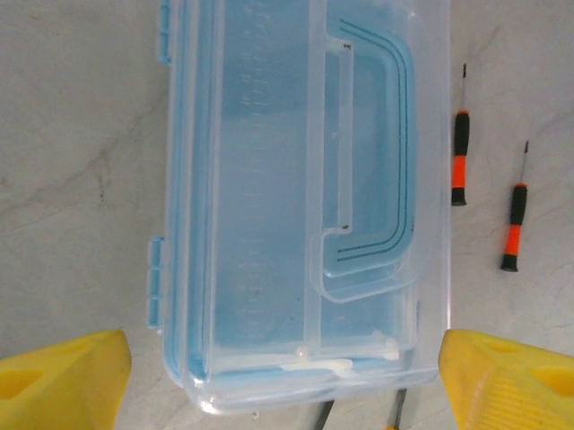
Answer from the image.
Please tell me the depth of the black-orange screwdriver @ column 508, row 264 as seen from the camera. Give it in millimeters.
Answer: 359
left or right of the gripper, the black-orange screwdriver @ column 508, row 264?
Answer: right
